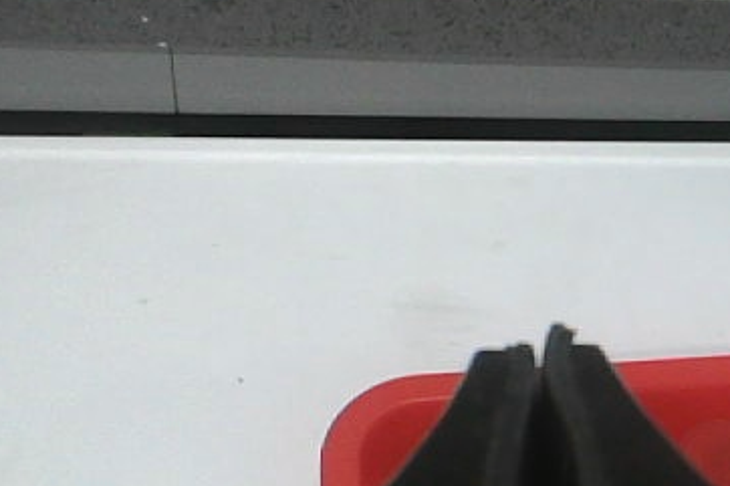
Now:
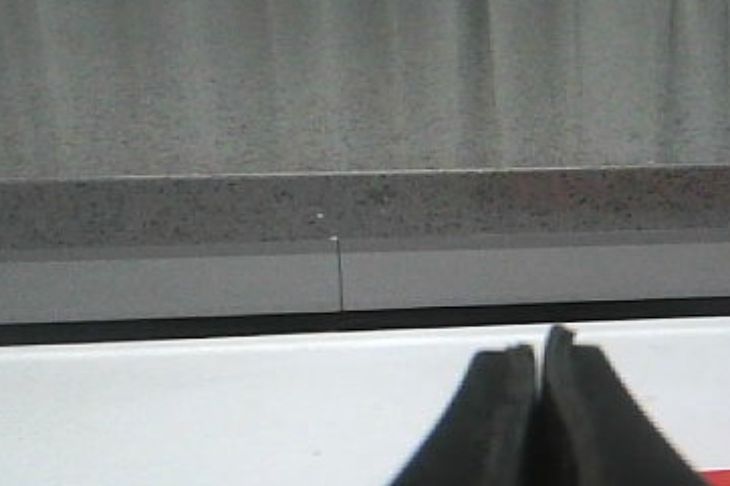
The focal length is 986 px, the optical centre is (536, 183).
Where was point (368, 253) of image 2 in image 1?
[204, 59]
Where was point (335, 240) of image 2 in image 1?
[164, 47]
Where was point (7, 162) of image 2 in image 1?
out of view
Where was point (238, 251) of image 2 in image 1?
[50, 49]
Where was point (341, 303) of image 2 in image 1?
[176, 106]
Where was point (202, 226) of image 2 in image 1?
[3, 22]
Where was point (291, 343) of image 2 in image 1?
[119, 151]
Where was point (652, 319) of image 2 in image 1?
[516, 138]
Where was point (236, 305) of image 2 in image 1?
[54, 103]
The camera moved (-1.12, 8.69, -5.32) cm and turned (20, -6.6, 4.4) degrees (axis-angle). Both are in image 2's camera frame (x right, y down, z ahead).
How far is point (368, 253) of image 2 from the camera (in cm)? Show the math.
In image 1: (204, 59)
Lens distortion: small
With the camera's turn undone = (204, 59) rotated by (-20, 6.6, -4.4) degrees = (326, 428)
Shift in y = 428 - 253 = 175 px
Pixels from centre = 428 - 183 = 245 px
Depth = (focal length * move down - pixels from centre * move ahead) / shift = (986 * 8.69 - 245 * (-5.32)) / 175 = (8568.34 - (-1303.4)) / 175 = 9871.74 / 175 = 56.4 cm
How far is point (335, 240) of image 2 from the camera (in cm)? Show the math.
In image 1: (164, 47)
Lens distortion: small
With the camera's turn undone = (164, 47) rotated by (-20, 6.6, -4.4) degrees = (289, 418)
Shift in y = 418 - 240 = 178 px
Pixels from centre = 418 - 183 = 235 px
Depth = (focal length * move down - pixels from centre * move ahead) / shift = (986 * 8.69 - 235 * (-5.32)) / 178 = (8568.34 - (-1250.2)) / 178 = 9818.54 / 178 = 55.2 cm
